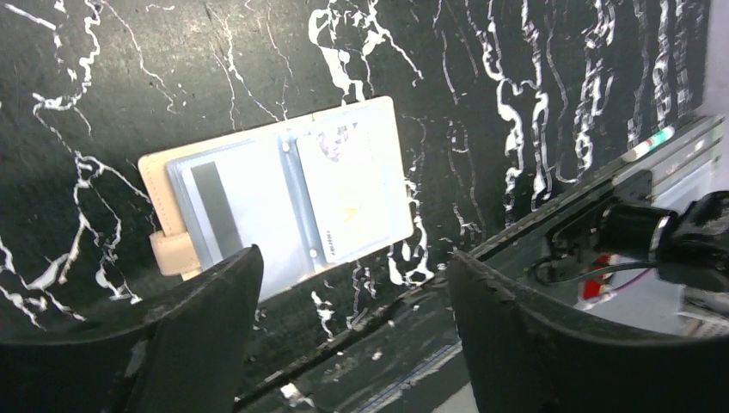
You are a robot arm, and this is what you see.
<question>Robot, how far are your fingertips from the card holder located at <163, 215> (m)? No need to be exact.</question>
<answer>0.11</answer>
